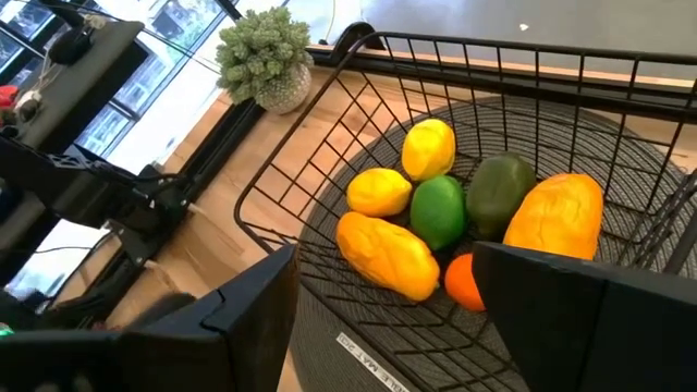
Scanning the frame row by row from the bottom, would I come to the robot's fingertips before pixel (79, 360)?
No.
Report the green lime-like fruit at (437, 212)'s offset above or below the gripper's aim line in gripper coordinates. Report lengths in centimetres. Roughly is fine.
Go 7 cm down.
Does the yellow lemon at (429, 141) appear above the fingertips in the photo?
Yes.
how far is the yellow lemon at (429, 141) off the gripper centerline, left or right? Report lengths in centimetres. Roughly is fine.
Looks like 6 cm to the right.
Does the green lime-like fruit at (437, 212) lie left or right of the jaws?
Hmm, right.
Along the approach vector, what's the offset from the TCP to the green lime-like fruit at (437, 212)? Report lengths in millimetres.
188 mm.
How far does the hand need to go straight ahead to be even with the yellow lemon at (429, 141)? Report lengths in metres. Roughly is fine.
Close to 0.25 m.
